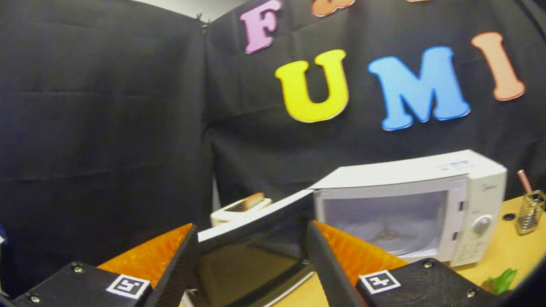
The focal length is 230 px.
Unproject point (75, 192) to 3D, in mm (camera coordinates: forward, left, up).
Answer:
(665, 773, -201)

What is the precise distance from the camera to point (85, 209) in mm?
691

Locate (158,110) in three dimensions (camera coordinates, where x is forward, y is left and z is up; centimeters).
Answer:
(98.6, 54.0, 22.7)

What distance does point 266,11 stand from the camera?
1.00 meters

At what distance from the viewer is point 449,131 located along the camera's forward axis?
2.093ft

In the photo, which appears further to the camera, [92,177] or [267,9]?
[267,9]

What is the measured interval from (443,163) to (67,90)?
1.29 m

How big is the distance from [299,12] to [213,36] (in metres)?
0.57

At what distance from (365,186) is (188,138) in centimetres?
91.6

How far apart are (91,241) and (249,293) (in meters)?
0.80

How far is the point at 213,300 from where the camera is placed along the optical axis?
0.28m

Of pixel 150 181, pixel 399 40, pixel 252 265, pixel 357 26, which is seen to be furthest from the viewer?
pixel 150 181

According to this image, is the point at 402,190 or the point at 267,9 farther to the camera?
the point at 267,9

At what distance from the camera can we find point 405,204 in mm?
572

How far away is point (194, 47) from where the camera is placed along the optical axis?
1.16m

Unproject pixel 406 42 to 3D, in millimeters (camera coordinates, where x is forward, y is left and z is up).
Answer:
(672, -516, 457)

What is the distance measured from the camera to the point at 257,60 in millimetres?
1062

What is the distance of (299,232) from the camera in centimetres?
45.2

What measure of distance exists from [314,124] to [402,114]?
357mm

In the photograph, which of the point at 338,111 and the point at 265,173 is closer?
the point at 338,111

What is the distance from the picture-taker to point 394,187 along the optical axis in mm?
403

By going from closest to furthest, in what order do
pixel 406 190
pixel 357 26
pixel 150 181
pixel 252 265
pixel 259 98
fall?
pixel 252 265 → pixel 406 190 → pixel 357 26 → pixel 150 181 → pixel 259 98

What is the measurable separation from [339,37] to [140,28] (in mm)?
989
